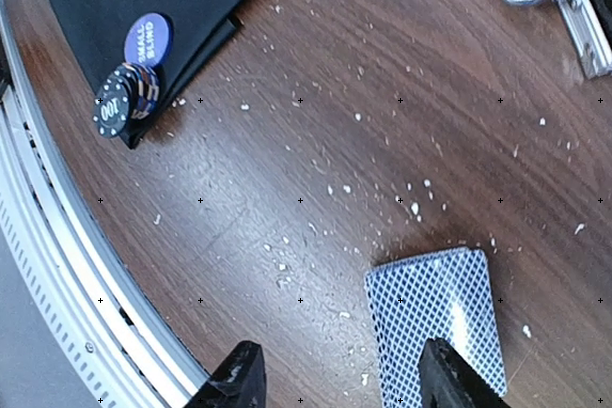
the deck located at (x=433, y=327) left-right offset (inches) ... 1.9 to the right
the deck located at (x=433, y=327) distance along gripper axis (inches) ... 2.3
